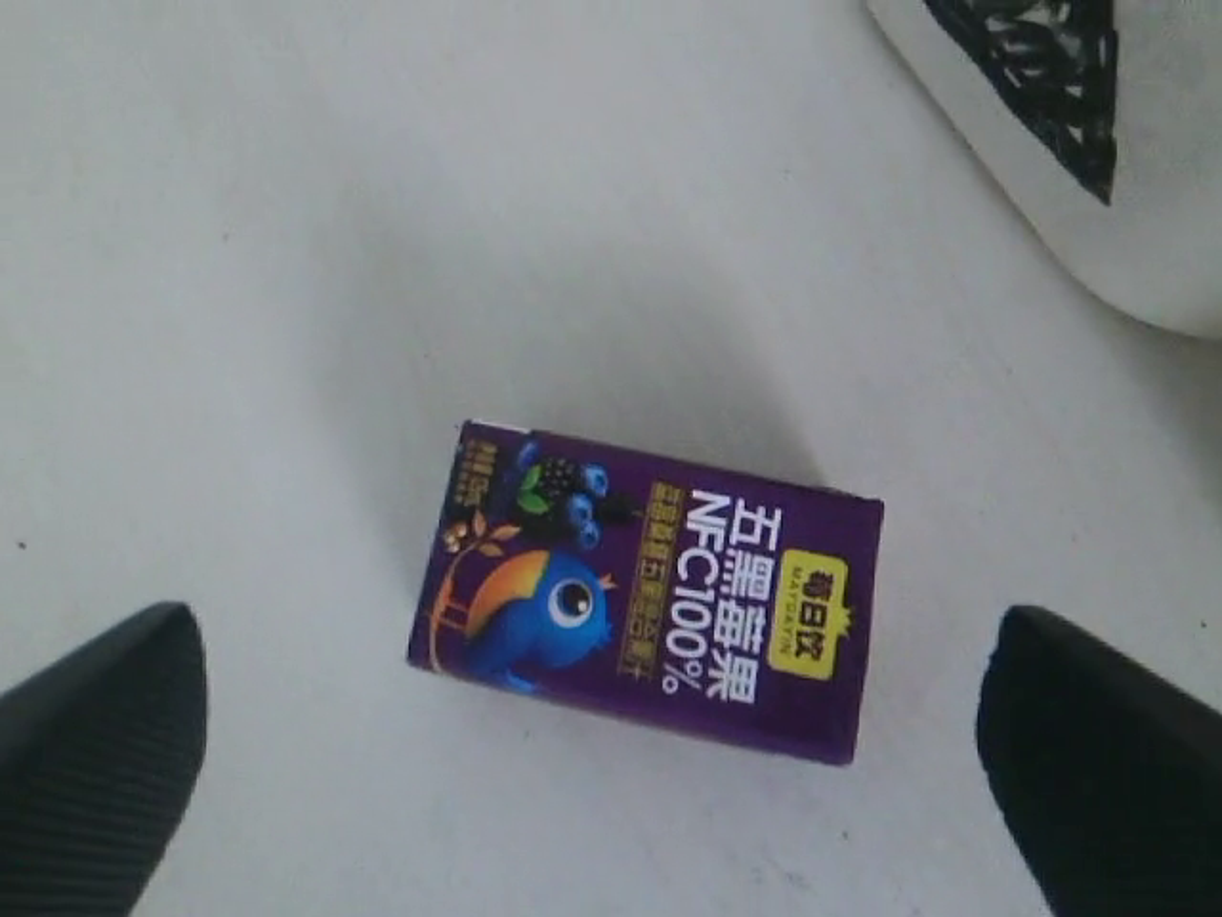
In the real world, how long is the dark purple carton near (680,597) (centimetres)? Roughly 8.5 cm.
Set the gripper width for the dark purple carton near (680,597): how wide is it (centimetres)? 5.0 cm or so.
Can you tell how far the dark purple carton near (680,597) is from the camera (centimetres)? Estimated at 18.3 cm.
